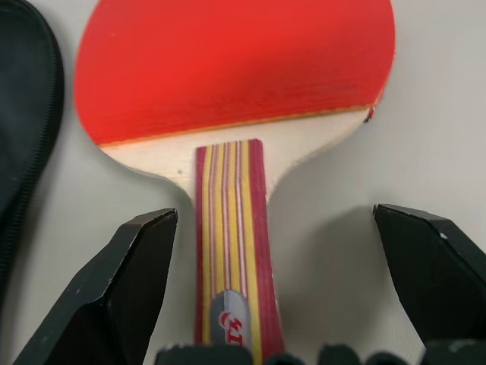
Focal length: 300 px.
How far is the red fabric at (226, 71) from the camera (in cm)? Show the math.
Real size ≈ 13.3 cm
Opposite edges: (76, 71), (389, 71)
Size in pixels = 389 − 76 = 313 px
Depth = focal length × real size ÷ size in pixels = 300 × 13.3 ÷ 313 = 12.7 cm
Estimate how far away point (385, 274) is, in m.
0.10
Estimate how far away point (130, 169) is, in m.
0.12
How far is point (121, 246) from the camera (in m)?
0.07
